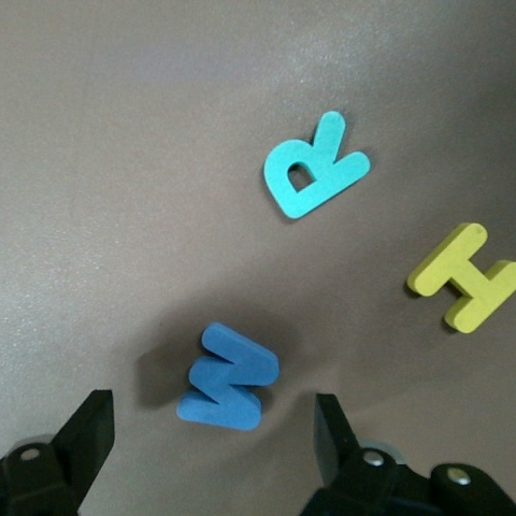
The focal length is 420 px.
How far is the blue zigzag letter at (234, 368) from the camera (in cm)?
16.3
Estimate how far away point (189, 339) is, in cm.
16.0
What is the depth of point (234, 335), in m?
0.15
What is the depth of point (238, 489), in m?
0.17
